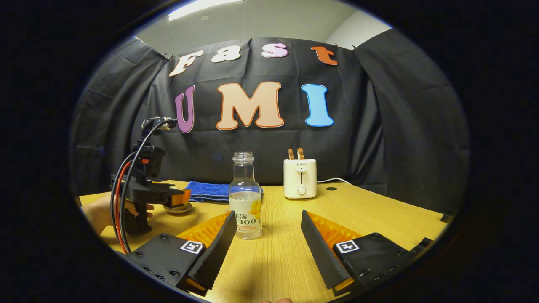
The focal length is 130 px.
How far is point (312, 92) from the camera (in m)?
0.664
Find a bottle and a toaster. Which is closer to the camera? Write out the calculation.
Bottle: pixel (245, 198), depth ≈ 21.6 cm
Toaster: pixel (299, 178), depth ≈ 46.1 cm
Depths: 21.6 < 46.1
Closer: bottle
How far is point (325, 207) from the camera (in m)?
0.369
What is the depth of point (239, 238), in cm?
21.8
